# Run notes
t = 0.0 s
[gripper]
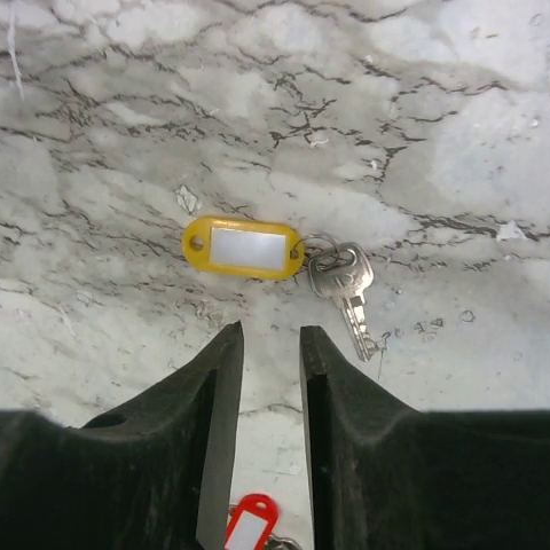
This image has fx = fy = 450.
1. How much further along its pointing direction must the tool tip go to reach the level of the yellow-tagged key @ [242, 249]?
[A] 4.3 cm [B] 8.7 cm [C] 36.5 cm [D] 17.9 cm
[A] 4.3 cm
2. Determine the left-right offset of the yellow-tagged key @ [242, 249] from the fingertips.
Left: 1.2 cm.
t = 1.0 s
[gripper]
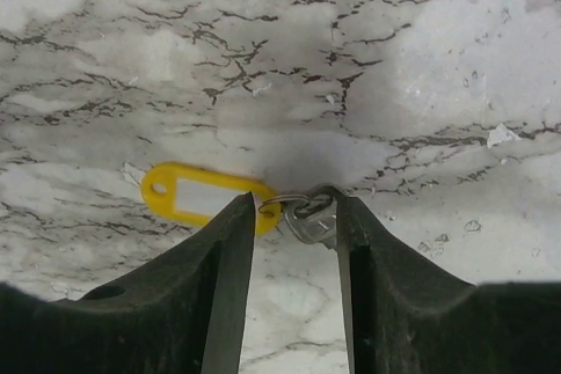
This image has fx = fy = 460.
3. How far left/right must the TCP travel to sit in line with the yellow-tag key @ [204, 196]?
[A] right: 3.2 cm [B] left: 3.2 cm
[B] left: 3.2 cm
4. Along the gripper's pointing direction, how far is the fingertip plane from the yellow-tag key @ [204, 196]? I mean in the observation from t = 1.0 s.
0.9 cm.
